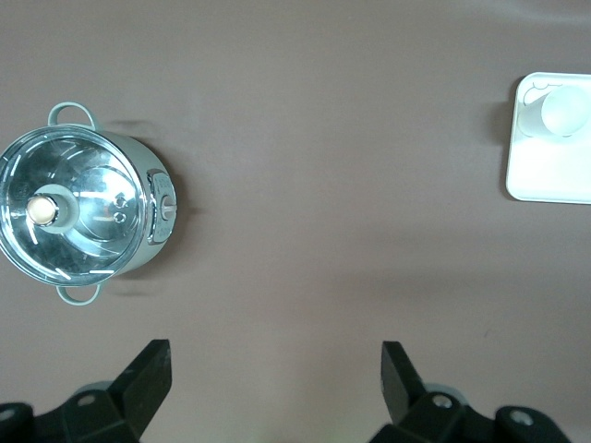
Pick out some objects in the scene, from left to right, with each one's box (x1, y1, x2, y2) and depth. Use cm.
white electric cooking pot: [0, 102, 176, 305]; 59.4 cm
white rectangular tray: [506, 73, 591, 204]; 63.0 cm
white cup: [518, 85, 591, 138]; 57.1 cm

